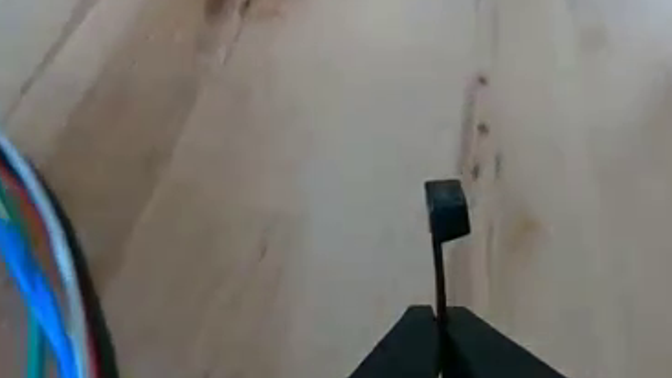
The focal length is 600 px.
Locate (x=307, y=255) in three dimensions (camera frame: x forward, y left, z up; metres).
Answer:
(0.158, 0.007, -0.018)

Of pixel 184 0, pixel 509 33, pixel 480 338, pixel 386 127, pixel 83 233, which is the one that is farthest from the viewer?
pixel 509 33

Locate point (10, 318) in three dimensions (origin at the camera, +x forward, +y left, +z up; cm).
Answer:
(13.3, 7.1, -2.9)

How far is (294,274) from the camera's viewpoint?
15.3cm

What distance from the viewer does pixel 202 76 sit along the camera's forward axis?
0.195 m

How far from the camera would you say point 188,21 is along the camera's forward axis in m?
0.212

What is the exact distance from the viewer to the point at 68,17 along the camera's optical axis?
20.2cm

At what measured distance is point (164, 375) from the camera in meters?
0.131

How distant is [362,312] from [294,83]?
8.6cm

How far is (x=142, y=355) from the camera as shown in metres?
0.133

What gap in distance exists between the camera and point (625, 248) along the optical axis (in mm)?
180

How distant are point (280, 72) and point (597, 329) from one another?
0.419 ft

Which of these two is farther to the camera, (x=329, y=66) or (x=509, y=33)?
(x=509, y=33)

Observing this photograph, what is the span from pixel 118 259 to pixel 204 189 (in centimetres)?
3.0

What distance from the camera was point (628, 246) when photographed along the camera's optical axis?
0.181m

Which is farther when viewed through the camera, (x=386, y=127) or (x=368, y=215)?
(x=386, y=127)

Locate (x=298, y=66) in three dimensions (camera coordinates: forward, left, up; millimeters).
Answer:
(207, 12, 41)

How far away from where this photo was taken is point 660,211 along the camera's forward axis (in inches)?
7.60

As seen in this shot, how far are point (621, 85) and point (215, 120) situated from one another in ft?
0.534

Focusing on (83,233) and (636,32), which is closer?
(83,233)

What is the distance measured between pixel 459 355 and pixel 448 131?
0.126 metres

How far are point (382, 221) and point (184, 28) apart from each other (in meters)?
0.098

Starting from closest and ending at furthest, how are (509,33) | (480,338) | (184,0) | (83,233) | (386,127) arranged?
(480,338) → (83,233) → (386,127) → (184,0) → (509,33)
